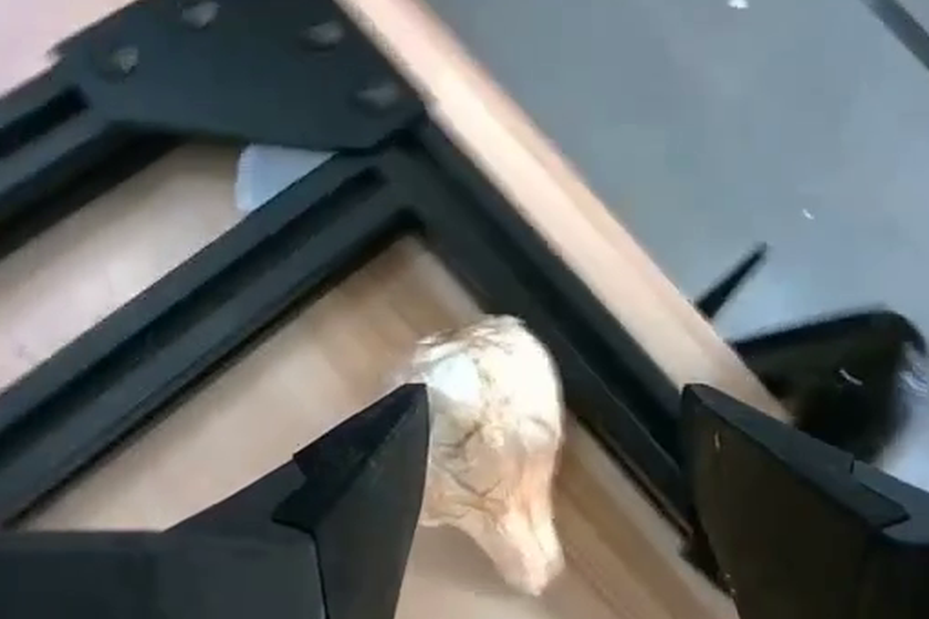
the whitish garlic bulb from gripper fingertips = 1.8 centimeters
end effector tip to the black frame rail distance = 4.8 centimeters
